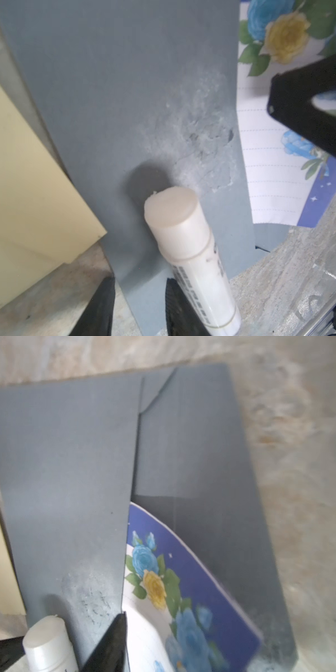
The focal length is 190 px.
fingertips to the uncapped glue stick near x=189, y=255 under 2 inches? Yes
